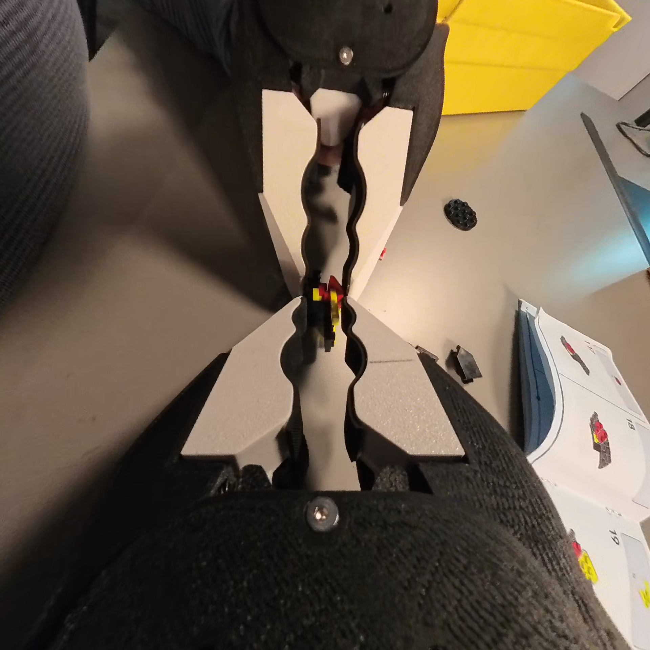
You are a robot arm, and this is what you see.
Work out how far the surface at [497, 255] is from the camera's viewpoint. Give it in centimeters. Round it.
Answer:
around 24 cm
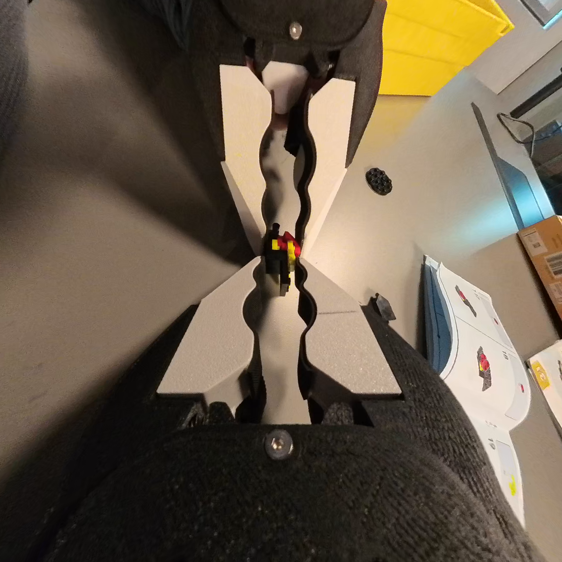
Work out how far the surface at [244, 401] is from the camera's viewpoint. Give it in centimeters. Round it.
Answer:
around 13 cm
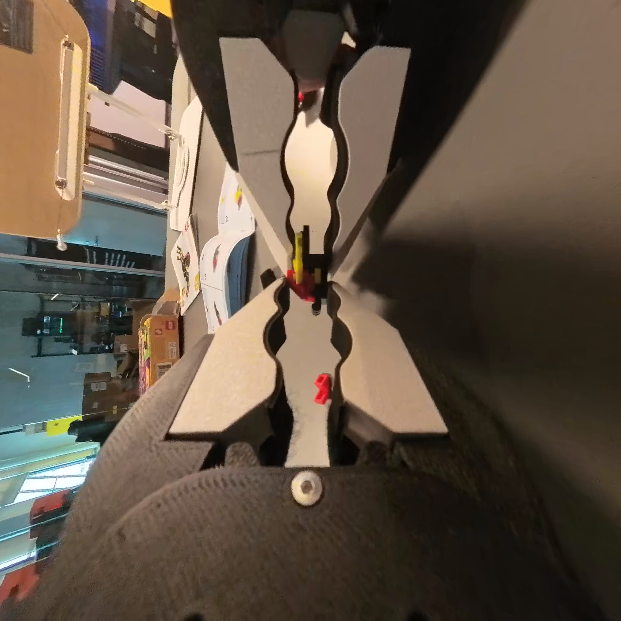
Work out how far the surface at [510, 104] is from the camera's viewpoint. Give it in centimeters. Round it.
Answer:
around 10 cm
